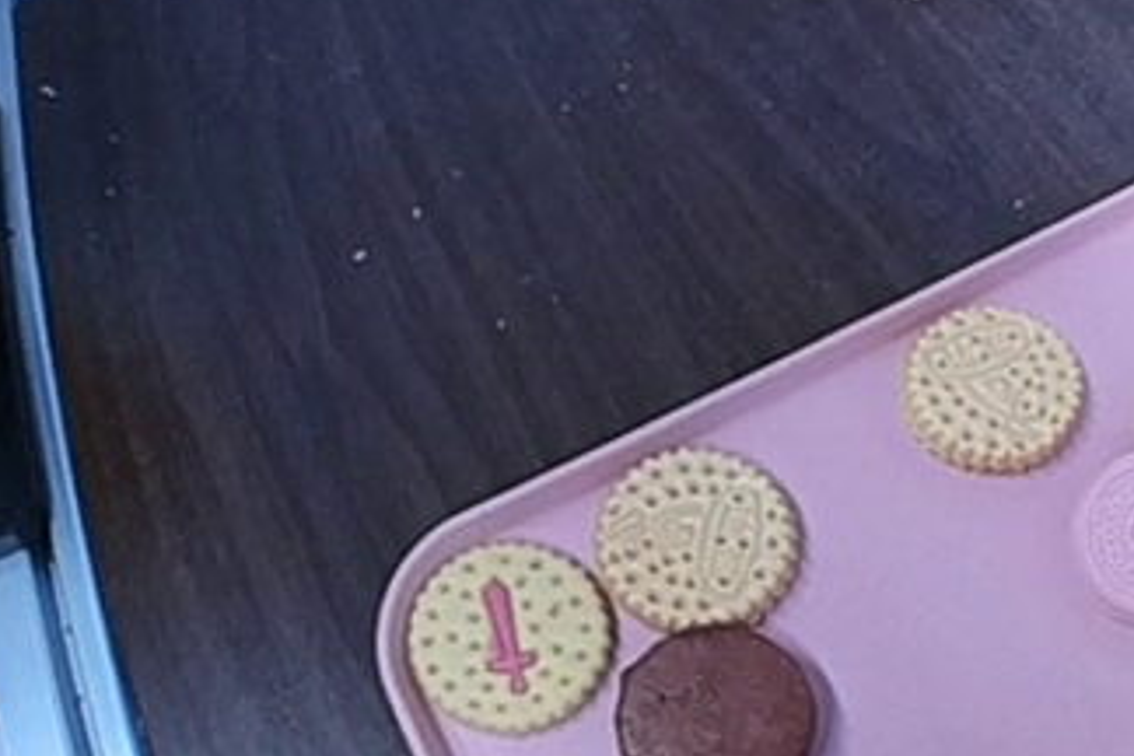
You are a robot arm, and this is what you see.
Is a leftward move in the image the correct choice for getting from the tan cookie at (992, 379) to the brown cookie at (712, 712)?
yes
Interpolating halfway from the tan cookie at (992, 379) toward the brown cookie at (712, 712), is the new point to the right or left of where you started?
left
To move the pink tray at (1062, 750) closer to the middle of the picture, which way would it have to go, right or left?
left
